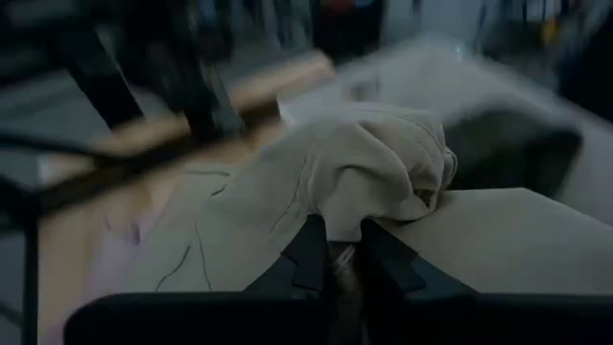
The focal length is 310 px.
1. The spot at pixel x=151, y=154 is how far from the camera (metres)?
0.680 metres
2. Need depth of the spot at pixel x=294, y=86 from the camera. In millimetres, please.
812 millimetres
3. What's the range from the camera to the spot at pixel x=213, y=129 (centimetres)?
68.4 centimetres
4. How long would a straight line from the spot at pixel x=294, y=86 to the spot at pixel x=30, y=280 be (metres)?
0.669 metres
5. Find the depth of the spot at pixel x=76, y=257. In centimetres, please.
55.1 centimetres
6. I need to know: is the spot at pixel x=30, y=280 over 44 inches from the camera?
no
